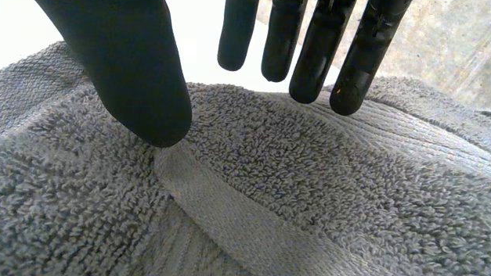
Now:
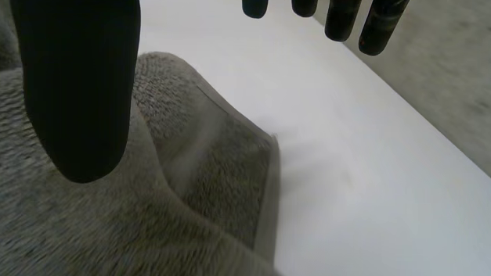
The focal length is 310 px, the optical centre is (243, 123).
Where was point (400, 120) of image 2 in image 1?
out of view
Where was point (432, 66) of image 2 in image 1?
out of view
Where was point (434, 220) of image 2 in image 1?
out of view
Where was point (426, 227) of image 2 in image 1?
out of view
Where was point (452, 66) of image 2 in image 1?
out of view
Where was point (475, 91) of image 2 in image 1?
out of view
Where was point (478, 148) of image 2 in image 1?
out of view
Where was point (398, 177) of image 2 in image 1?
out of view
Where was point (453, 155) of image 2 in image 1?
out of view
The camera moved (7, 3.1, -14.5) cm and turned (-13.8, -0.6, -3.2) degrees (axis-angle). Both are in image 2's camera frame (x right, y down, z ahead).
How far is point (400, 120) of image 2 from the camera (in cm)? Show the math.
Same point in image 1: out of view, so can't triangulate
Depth by eye ≈ 49.4 cm
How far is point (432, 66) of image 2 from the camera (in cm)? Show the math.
Same point in image 1: out of view, so can't triangulate
Depth by eye ≈ 54.5 cm
